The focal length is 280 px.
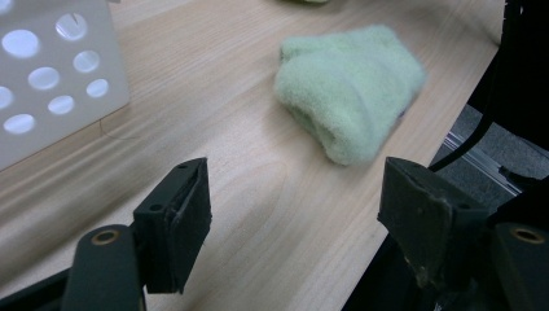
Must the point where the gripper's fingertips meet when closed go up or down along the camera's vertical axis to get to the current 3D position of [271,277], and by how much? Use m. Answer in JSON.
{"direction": "down", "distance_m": 0.045}

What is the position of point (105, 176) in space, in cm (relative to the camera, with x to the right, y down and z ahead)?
(-7.5, 0.9, 12.4)

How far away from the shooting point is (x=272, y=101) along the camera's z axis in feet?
0.551

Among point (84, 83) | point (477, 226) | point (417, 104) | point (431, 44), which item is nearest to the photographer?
point (477, 226)

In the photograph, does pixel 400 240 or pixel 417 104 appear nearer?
pixel 400 240

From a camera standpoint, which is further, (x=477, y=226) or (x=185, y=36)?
(x=185, y=36)

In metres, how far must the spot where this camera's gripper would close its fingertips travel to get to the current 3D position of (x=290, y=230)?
0.033

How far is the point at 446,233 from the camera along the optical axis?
66 mm

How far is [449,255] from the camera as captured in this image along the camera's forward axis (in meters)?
0.067

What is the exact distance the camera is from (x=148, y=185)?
127 mm

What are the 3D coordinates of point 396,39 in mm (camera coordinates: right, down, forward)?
(87, -83, 200)

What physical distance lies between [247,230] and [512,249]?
0.094 m

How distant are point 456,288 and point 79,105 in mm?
147

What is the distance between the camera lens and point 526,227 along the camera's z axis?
62 millimetres

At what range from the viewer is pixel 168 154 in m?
0.136

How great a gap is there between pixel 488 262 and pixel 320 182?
90 mm

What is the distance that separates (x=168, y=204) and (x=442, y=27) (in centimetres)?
29.3

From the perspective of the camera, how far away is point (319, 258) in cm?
12.9

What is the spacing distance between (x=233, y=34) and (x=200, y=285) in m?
0.155

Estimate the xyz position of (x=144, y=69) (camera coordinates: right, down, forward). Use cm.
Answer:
(-7.4, -4.9, 15.8)

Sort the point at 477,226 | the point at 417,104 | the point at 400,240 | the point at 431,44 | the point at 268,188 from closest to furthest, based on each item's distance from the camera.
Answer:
1. the point at 477,226
2. the point at 400,240
3. the point at 268,188
4. the point at 417,104
5. the point at 431,44

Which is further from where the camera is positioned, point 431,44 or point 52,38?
point 431,44

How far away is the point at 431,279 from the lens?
7.1 centimetres

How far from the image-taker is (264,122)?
0.523 ft

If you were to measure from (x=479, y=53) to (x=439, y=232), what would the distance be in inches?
10.15

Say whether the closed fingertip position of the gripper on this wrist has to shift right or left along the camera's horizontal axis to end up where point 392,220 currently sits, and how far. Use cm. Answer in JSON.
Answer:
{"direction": "right", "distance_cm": 2.9}

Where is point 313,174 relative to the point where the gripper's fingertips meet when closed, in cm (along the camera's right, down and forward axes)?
(1.1, 0.2, 3.7)
